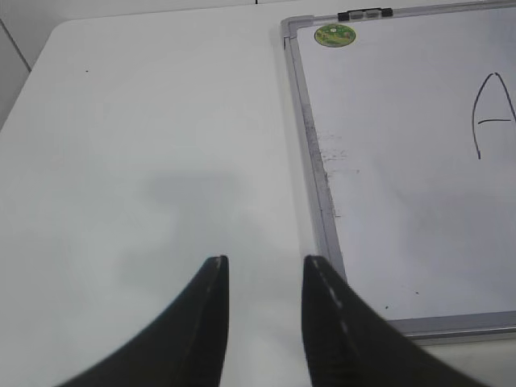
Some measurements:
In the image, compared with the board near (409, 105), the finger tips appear lower.
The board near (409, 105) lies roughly 38 centimetres from the fingertips.
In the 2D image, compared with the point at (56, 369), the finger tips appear higher.
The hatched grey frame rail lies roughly 24 centimetres from the fingertips.
